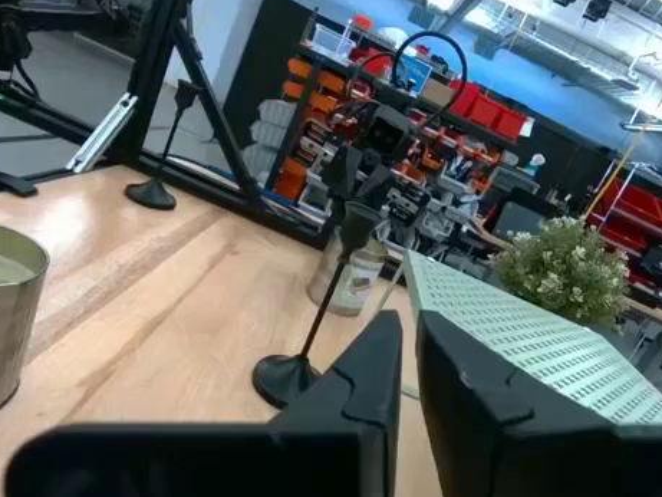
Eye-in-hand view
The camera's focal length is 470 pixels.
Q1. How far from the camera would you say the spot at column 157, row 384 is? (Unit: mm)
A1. ~360 millimeters

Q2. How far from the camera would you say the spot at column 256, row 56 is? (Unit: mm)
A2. ~3955 millimeters

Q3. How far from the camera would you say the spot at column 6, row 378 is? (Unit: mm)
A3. ~282 millimeters

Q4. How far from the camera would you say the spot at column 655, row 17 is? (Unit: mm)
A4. ~3400 millimeters

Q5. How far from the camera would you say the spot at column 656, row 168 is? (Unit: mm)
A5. ~4290 millimeters

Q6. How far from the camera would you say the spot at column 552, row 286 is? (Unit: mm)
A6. ~602 millimeters

